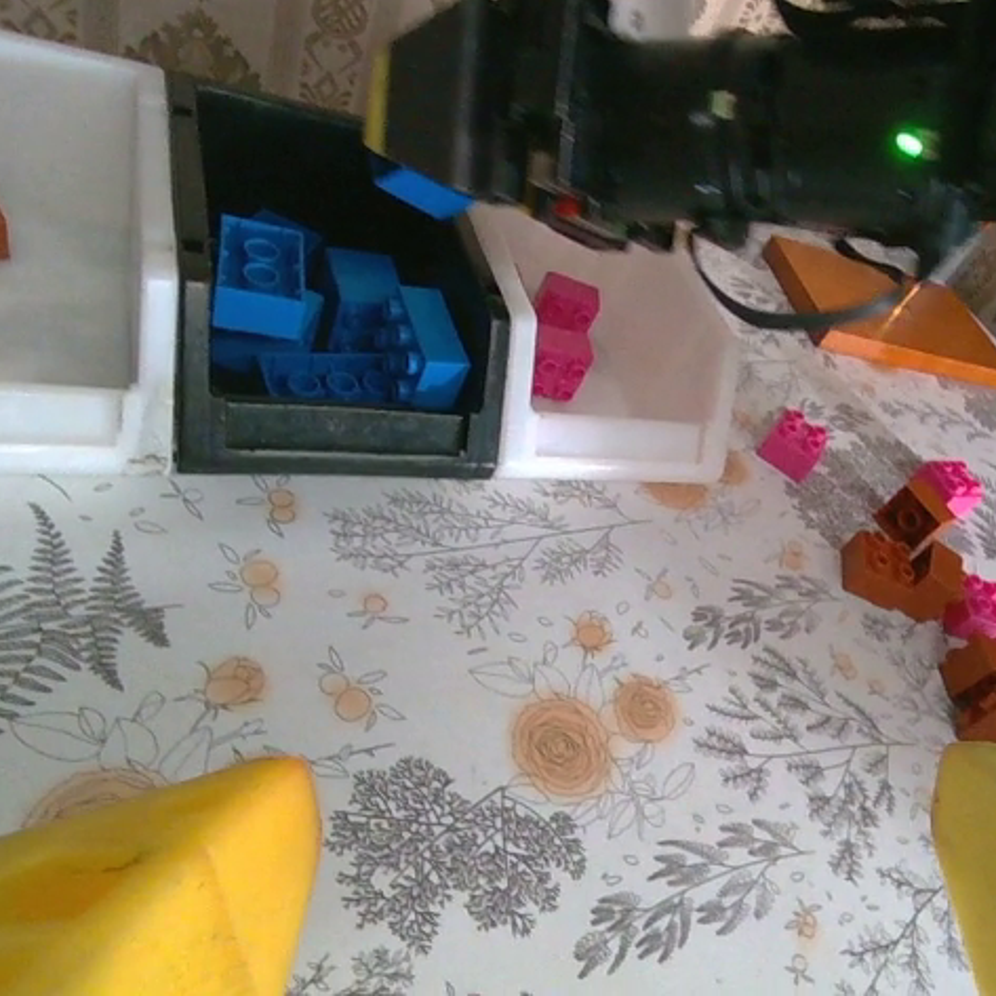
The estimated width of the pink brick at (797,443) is 3.0 cm.
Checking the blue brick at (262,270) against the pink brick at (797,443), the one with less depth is the blue brick.
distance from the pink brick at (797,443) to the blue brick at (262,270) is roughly 29.5 cm
